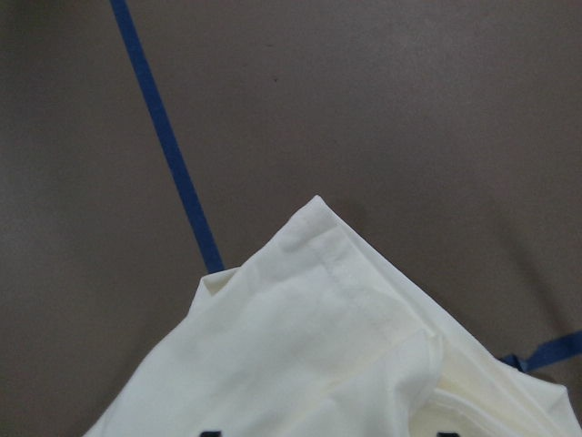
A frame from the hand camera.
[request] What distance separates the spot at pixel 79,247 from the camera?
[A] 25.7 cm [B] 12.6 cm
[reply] [A]
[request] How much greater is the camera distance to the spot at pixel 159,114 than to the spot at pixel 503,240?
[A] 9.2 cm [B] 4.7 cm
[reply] [B]
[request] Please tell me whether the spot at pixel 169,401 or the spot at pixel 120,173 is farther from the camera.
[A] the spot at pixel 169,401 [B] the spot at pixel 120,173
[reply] [B]
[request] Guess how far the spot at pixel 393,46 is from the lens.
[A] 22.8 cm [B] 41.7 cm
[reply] [A]
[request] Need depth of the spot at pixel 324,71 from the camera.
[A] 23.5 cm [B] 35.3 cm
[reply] [A]
